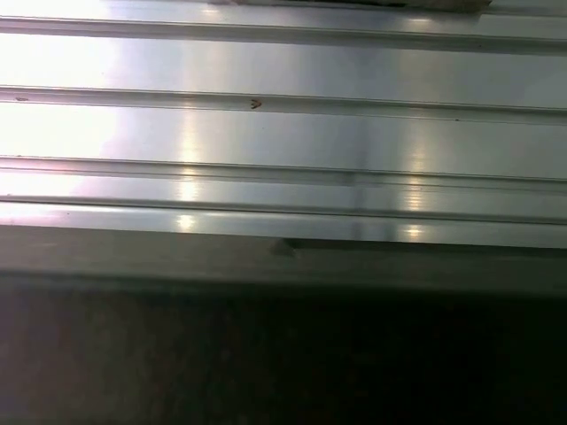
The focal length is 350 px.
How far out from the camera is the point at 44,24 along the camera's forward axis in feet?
0.645

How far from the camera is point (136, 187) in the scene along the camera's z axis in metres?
0.209

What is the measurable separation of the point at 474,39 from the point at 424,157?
7.2cm

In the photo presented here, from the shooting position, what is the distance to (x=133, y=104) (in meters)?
0.201

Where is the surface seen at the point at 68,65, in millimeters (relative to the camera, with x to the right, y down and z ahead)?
(-121, -86, 198)

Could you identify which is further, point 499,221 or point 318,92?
point 499,221

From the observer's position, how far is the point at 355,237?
22.4cm

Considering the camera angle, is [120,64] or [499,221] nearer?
[120,64]

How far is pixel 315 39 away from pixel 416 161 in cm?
9.1

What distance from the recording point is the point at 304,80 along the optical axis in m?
0.199

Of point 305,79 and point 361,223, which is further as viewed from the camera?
point 361,223

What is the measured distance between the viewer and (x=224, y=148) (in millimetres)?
202

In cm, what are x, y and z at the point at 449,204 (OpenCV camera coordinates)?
(10.4, -0.7, 21.6)

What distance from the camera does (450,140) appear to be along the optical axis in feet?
0.672

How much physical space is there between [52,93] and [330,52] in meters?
0.161

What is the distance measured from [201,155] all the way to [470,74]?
16.1cm

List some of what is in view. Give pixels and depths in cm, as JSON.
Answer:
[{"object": "ribbed table", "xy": [283, 133], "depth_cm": 20.2}]

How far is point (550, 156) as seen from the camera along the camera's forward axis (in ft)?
0.674
